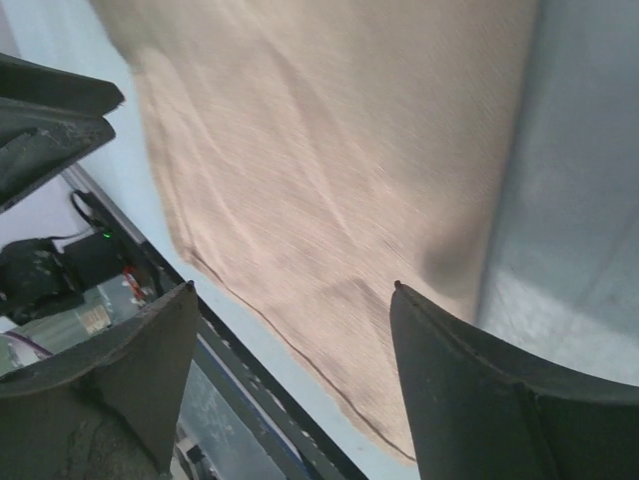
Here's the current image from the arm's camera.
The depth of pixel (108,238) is 52 cm.
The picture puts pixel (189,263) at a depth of 37 cm.
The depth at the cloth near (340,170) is 18 cm.
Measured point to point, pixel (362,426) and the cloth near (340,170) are 16 cm apart.
